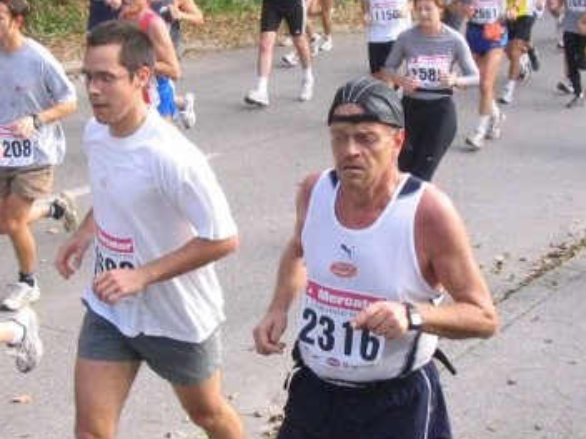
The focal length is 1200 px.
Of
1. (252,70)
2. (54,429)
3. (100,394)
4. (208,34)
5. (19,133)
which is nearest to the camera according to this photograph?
(100,394)

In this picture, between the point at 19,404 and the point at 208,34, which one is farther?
the point at 208,34

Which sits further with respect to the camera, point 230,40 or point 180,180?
point 230,40

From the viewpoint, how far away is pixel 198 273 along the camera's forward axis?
427cm

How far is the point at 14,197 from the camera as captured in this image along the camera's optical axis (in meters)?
6.98

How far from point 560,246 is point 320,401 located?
551cm

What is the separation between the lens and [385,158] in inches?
139

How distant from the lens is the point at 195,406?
14.2ft

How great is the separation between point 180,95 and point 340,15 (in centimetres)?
873

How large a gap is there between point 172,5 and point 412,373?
760 cm

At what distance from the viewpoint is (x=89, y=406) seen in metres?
4.03

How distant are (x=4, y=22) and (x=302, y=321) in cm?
375

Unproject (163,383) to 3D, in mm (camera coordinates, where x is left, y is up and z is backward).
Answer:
(657, -835, -6056)

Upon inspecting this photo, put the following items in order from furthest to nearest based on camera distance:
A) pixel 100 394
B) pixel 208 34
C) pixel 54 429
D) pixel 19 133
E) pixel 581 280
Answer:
1. pixel 208 34
2. pixel 581 280
3. pixel 19 133
4. pixel 54 429
5. pixel 100 394

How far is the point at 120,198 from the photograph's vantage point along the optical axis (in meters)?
4.17

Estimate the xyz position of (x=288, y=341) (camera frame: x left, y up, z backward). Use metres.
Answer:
(0.02, -0.68, -6.64)

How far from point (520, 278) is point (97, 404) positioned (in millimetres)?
4582

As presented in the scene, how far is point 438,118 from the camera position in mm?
8555

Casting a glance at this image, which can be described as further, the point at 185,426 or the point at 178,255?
the point at 185,426

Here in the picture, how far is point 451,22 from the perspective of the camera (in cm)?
1347

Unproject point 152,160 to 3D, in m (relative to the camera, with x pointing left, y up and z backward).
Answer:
(0.48, 0.20, -4.11)

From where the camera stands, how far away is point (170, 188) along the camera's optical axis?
411cm

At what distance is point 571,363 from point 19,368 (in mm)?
2975
